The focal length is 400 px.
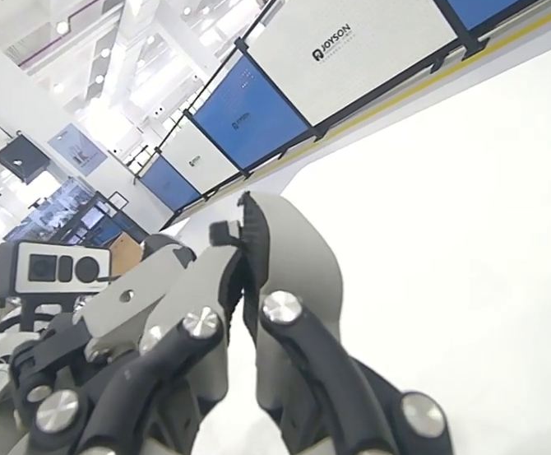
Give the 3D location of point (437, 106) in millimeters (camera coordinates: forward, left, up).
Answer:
(507, -215, 161)

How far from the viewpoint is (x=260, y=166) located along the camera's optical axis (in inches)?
148.92

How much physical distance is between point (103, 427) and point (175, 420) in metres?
0.02

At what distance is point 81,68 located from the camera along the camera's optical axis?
5677 mm

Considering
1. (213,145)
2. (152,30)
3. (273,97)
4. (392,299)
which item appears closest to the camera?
(392,299)

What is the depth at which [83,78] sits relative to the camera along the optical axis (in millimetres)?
5742

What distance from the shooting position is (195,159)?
407.6 centimetres

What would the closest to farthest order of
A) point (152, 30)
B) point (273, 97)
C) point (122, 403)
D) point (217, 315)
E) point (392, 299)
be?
point (122, 403) < point (217, 315) < point (392, 299) < point (273, 97) < point (152, 30)

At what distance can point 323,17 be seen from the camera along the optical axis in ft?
7.97

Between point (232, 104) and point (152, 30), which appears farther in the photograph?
point (152, 30)

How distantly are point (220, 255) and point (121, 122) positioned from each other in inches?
259.67

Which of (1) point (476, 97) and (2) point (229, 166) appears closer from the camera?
(1) point (476, 97)

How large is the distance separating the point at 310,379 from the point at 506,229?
0.27 m

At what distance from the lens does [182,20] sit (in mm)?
5945

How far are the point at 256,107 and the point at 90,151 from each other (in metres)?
2.20

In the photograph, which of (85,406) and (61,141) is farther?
(61,141)

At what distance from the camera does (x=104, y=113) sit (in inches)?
232.05

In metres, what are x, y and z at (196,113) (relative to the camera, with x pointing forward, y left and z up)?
(3.726, 0.788, 1.160)

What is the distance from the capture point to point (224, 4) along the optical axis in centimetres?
602.2

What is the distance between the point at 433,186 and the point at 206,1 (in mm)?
6790

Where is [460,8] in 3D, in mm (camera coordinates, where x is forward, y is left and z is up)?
(1997, -963, 1140)

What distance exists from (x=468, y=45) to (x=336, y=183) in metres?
2.03

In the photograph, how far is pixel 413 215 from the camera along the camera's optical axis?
1.249ft
